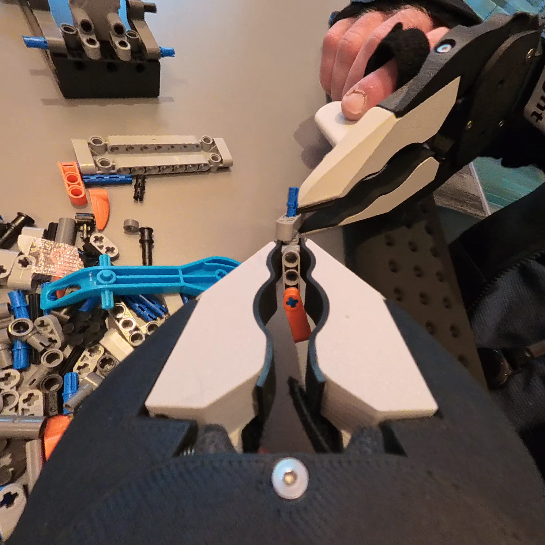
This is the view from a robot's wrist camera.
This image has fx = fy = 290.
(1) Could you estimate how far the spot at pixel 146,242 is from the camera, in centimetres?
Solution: about 16.4 cm
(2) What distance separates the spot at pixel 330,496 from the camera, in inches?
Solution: about 1.8 in
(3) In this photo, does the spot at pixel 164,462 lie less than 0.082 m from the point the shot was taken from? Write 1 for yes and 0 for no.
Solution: 1
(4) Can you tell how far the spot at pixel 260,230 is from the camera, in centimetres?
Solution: about 20.0 cm
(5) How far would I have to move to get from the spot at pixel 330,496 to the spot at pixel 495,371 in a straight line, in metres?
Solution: about 0.231 m
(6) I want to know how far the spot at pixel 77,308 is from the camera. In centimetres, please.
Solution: about 14.1 cm
